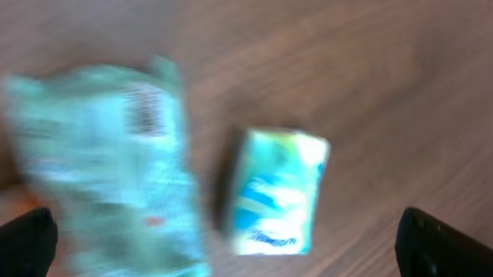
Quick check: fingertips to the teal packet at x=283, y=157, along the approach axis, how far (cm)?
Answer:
8.0 cm
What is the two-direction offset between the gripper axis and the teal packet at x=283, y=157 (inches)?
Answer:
right 1.6 in; down 1.1 in
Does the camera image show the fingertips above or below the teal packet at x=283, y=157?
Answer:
below
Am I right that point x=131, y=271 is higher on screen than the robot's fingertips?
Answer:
no
